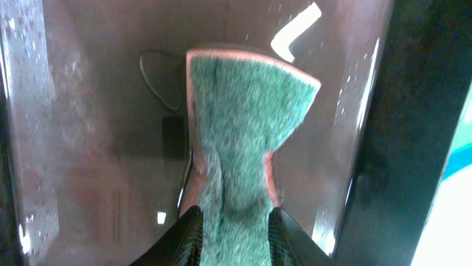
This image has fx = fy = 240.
Which direction along each gripper axis, and how far, to get the fingertips on the teal sponge? Use metres.
right by 0.006 m, then up by 0.046 m, then forward by 0.016 m
